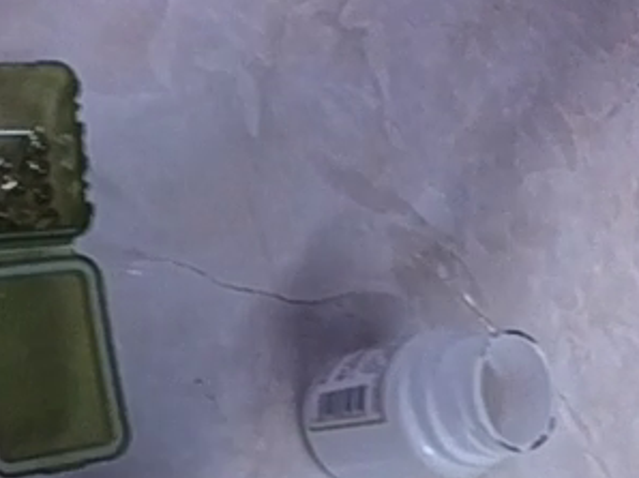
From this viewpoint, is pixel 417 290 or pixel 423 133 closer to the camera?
pixel 417 290

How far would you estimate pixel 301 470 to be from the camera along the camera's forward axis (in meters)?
0.18

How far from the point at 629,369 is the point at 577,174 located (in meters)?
0.07

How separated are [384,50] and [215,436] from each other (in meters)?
0.13

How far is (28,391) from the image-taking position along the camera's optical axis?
0.13m

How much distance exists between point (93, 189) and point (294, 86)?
6.9 cm

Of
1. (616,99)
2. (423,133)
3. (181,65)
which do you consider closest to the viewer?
(181,65)

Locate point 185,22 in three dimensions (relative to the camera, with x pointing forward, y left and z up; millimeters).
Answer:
(200, 37, 59)

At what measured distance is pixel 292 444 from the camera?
17.8 centimetres

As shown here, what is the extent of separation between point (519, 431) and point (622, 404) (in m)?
0.13

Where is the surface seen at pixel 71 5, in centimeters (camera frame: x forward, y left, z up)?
(18.3, 6.4, 6.1)

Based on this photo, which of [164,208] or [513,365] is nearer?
[513,365]

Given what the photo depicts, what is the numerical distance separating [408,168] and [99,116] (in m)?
0.09

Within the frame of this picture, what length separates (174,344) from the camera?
0.17m

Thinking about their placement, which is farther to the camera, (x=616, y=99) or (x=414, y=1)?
(x=616, y=99)

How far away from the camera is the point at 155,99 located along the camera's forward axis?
18.8cm

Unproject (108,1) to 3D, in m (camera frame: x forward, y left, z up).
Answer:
(0.189, 0.056, 0.063)

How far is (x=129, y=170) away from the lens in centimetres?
17.9

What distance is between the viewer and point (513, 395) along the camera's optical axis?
0.14 m

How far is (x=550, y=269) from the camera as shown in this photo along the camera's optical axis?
248 mm

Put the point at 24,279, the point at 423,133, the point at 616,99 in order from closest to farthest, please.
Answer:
the point at 24,279 → the point at 423,133 → the point at 616,99

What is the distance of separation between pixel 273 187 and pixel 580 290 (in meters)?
0.12

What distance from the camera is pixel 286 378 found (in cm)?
18.3
